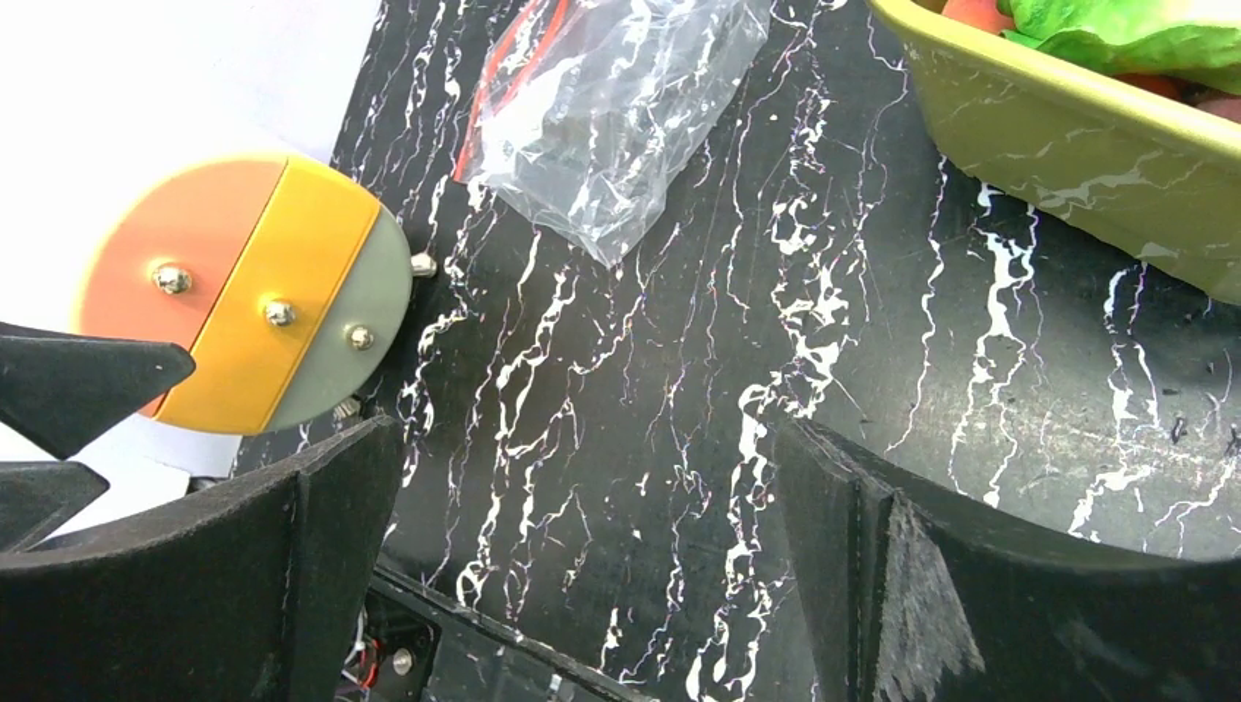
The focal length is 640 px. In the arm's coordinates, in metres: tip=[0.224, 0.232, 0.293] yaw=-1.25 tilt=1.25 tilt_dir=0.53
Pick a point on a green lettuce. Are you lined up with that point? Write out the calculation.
Green lettuce: at (1170, 37)
Going straight down, the gripper lands at: (845, 504)
Offset right in the image ≈ 0.153 m
Offset up in the image ≈ 0.131 m
Image right, in the arm's axes = (cos(yaw), sin(yaw)) = (cos(-1.25), sin(-1.25)) = (0.315, -0.949)
Image up, in the arm's axes = (-sin(yaw), cos(yaw)) = (0.949, 0.315)
Move = offset right × image right + offset up × image up = 0.153 × (0.315, -0.949) + 0.131 × (0.949, 0.315) = (0.173, -0.104) m
New position = tip + move = (0.224, 0.232) + (0.173, -0.104) = (0.397, 0.128) m
Length of the move = √(0.173² + (-0.104)²) = 0.202 m
Lined up (within 0.02 m)? 0.202 ≥ 0.02, so no
